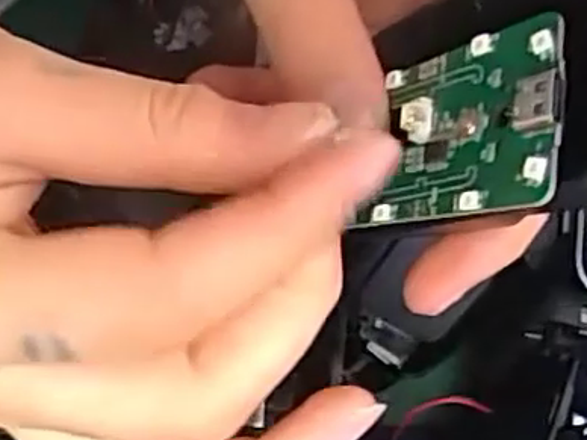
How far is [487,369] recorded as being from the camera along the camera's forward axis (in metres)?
0.260

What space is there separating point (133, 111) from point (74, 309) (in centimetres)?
3.7

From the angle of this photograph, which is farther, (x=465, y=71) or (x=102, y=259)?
(x=465, y=71)

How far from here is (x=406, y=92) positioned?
17.7 cm

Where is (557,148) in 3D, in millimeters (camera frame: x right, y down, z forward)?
(41, -11, 144)

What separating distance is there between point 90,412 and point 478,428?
135mm

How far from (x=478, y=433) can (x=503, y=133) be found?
0.421ft

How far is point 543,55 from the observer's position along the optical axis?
0.150 metres

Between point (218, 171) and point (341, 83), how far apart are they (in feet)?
0.115

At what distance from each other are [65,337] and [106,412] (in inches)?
0.89

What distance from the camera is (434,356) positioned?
0.858 feet

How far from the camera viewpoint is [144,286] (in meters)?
0.140

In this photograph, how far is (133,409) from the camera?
15.6 cm

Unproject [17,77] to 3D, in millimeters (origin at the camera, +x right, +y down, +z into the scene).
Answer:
(-47, -24, 158)

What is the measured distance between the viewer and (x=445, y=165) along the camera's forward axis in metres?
0.164

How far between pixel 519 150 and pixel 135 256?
0.207ft

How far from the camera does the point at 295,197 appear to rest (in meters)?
0.147

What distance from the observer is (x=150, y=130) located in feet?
0.516

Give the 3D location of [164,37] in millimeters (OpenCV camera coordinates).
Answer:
(-44, -61, 316)
